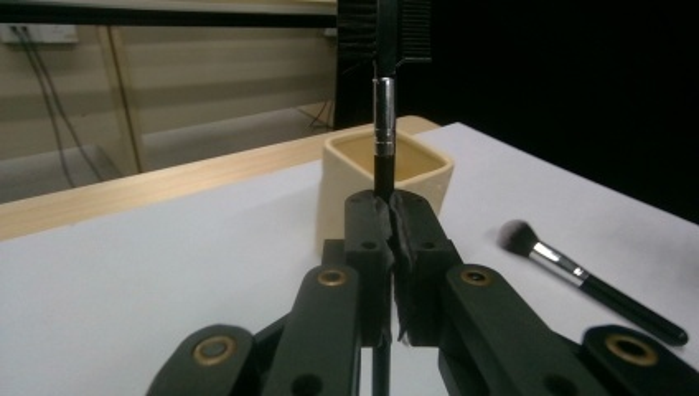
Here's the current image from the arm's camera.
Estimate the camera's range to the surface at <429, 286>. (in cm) I'd say 7.9 cm.
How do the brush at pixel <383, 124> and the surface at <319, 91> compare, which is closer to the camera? Closer: the brush at pixel <383, 124>
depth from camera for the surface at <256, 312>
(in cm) 26.3 cm or so.
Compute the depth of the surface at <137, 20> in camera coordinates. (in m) Estimated at 0.847 m.
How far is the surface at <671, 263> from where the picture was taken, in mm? It's 387 mm away.
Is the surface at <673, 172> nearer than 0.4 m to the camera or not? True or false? false
